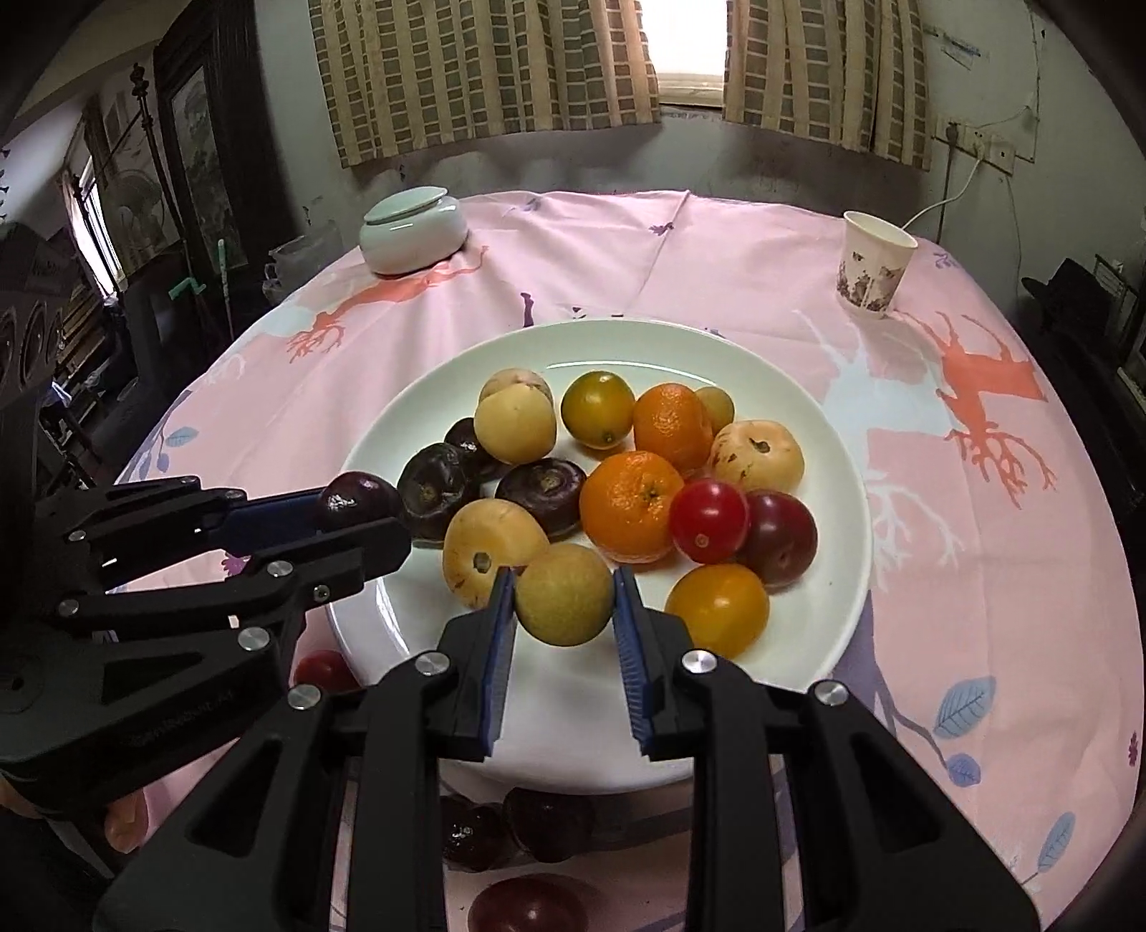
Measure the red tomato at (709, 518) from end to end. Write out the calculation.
True size ≈ 2.9 cm
Endpoints: (709, 479), (709, 563)
Size in pixels = 563 - 479 = 84 px
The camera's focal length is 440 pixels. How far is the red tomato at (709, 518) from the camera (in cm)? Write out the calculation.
Distance = focal length × true size / size in pixels = 440 × 2.9 / 84 = 15.2 cm
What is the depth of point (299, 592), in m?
0.093
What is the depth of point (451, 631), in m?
0.092
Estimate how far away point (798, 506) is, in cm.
15.7
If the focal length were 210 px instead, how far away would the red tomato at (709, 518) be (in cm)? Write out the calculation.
Distance = focal length × true size / size in pixels = 210 × 2.9 / 84 = 7.2 cm
